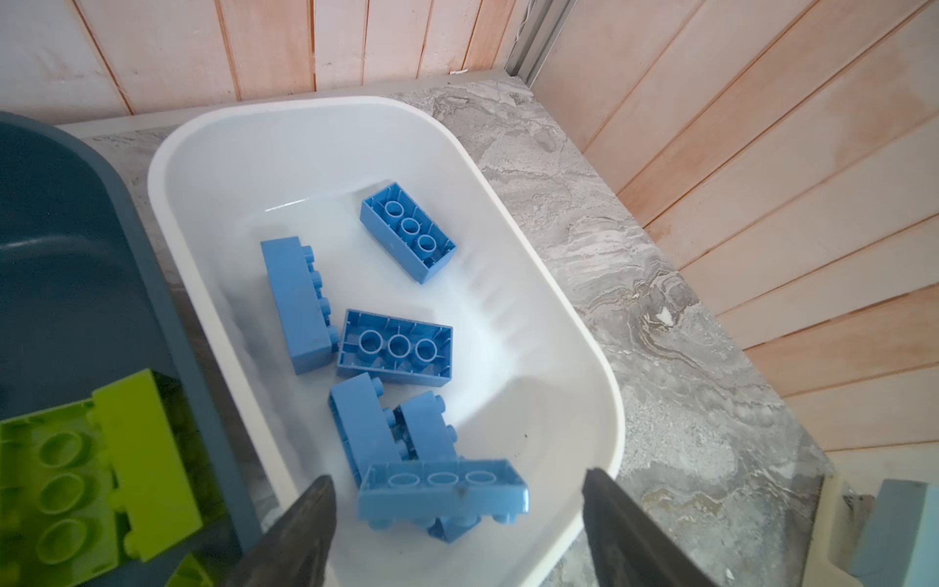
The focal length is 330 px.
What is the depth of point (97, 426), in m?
0.127
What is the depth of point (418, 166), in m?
0.219
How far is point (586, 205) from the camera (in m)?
0.349
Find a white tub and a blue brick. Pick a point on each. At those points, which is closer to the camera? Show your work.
White tub: at (259, 172), depth ≈ 18.2 cm
Blue brick: at (396, 221), depth ≈ 21.7 cm
Compare the depths: 18.2 < 21.7
Answer: white tub
